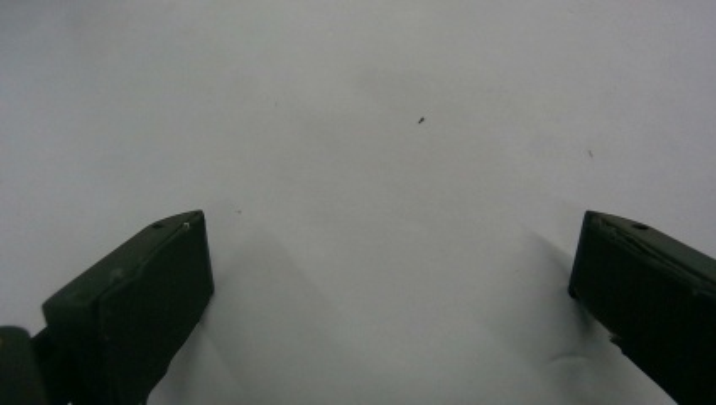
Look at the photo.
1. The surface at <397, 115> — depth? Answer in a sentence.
The distance between the lens and the surface at <397, 115> is 12.1cm.
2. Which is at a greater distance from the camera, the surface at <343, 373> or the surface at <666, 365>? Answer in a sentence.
Checking the surface at <343, 373> against the surface at <666, 365>, the farther from the camera turns out to be the surface at <343, 373>.
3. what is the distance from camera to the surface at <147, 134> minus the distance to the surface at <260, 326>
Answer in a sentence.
The distance from the camera to the surface at <147, 134> exceeds that to the surface at <260, 326> by 2.7cm.
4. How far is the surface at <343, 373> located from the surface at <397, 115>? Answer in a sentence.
From the surface at <343, 373> to the surface at <397, 115> it is 7.9cm.
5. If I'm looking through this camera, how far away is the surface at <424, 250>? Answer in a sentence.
The photo places the surface at <424, 250> at a depth of 10.0cm.
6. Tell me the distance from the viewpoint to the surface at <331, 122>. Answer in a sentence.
The surface at <331, 122> appears at a camera distance of 12.0cm.
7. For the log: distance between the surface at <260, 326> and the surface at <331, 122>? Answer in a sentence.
As the crow flies, the surface at <260, 326> to the surface at <331, 122> is 6.6cm.
